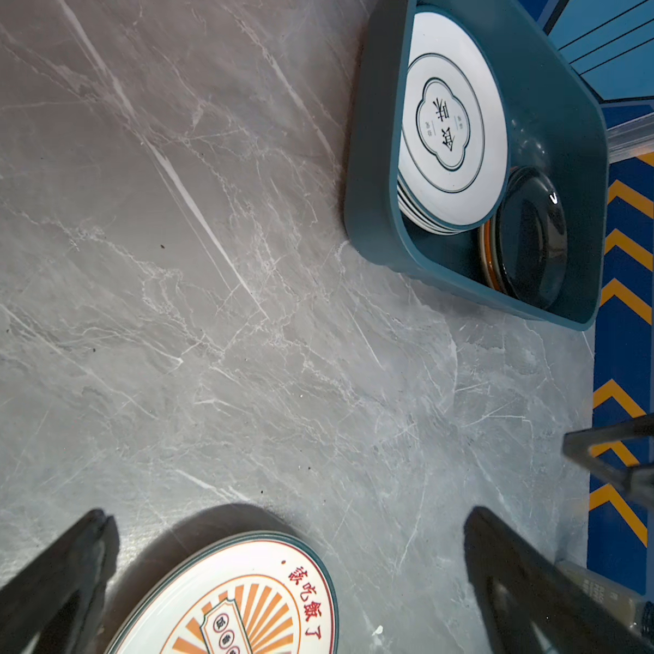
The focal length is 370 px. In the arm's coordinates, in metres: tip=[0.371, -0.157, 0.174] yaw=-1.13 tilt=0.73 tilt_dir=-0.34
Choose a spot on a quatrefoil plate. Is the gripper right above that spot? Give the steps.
Quatrefoil plate: pixel (450, 123)
Spot straight below the gripper: (148, 415)
Gap right in the picture ≈ 0.260 m
Gap up in the picture ≈ 0.231 m
Picture right, in the arm's axes = (cos(yaw), sin(yaw)) = (cos(-1.13), sin(-1.13)) = (0.427, -0.904)
Picture up, in the arm's axes = (-sin(yaw), cos(yaw)) = (0.904, 0.427)
Move = gap right × picture right + gap up × picture up = 0.260 × (0.427, -0.904) + 0.231 × (0.904, 0.427) = (0.320, -0.136) m
Goal = tip + move = (0.371, -0.157) + (0.320, -0.136) = (0.691, -0.293) m
Length of the move = √(0.320² + (-0.136)²) = 0.348 m
Lined up (within 0.02 m)? 0.348 ≥ 0.02, so no
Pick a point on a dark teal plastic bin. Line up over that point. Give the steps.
Dark teal plastic bin: pixel (374, 170)
Spot straight below the gripper: (148, 415)
Gap right in the picture ≈ 0.137 m
Gap up in the picture ≈ 0.154 m
Picture right, in the arm's axes = (cos(yaw), sin(yaw)) = (cos(-1.13), sin(-1.13)) = (0.427, -0.904)
Picture up, in the arm's axes = (-sin(yaw), cos(yaw)) = (0.904, 0.427)
Move = gap right × picture right + gap up × picture up = 0.137 × (0.427, -0.904) + 0.154 × (0.904, 0.427) = (0.198, -0.058) m
Goal = tip + move = (0.371, -0.157) + (0.198, -0.058) = (0.569, -0.215) m
Length of the move = √(0.198² + (-0.058)²) = 0.206 m
Lined up before moving (within 0.02 m)? 0.206 ≥ 0.02, so no
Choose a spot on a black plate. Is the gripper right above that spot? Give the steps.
Black plate: pixel (530, 238)
Spot straight below the gripper: (148, 415)
Gap right in the picture ≈ 0.402 m
Gap up in the picture ≈ 0.147 m
Picture right, in the arm's axes = (cos(yaw), sin(yaw)) = (cos(-1.13), sin(-1.13)) = (0.427, -0.904)
Picture up, in the arm's axes = (-sin(yaw), cos(yaw)) = (0.904, 0.427)
Move = gap right × picture right + gap up × picture up = 0.402 × (0.427, -0.904) + 0.147 × (0.904, 0.427) = (0.305, -0.301) m
Goal = tip + move = (0.371, -0.157) + (0.305, -0.301) = (0.676, -0.458) m
Length of the move = √(0.305² + (-0.301)²) = 0.429 m
Lined up (within 0.02 m)? 0.429 ≥ 0.02, so no
